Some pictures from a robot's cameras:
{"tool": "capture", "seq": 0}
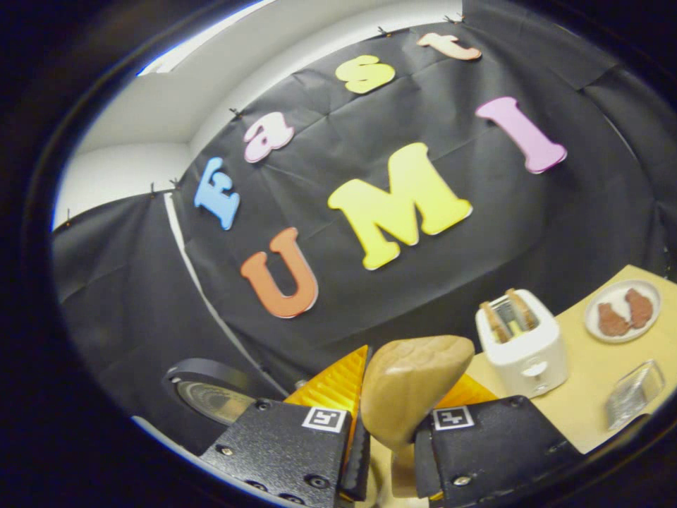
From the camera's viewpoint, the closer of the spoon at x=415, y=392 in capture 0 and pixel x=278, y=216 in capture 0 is the spoon at x=415, y=392 in capture 0.
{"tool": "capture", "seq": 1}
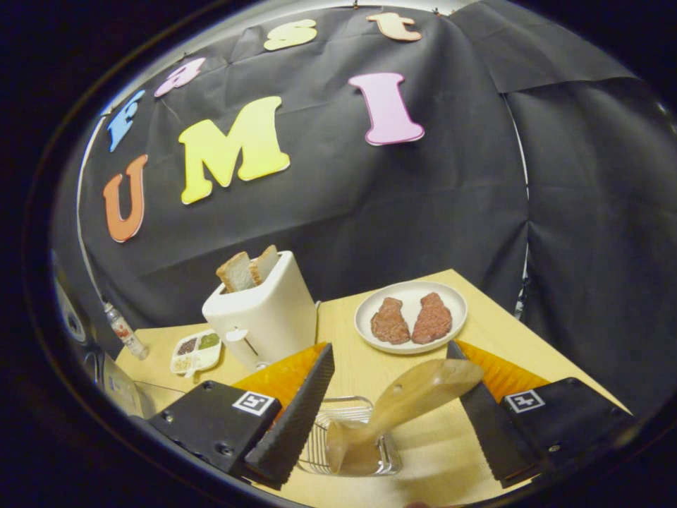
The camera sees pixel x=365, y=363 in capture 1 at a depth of 306 mm.
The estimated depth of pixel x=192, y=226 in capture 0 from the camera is 960 mm.
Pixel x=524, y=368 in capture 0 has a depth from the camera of 212 mm.
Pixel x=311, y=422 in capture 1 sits 84 mm from the camera.
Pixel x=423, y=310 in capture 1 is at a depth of 362 mm.
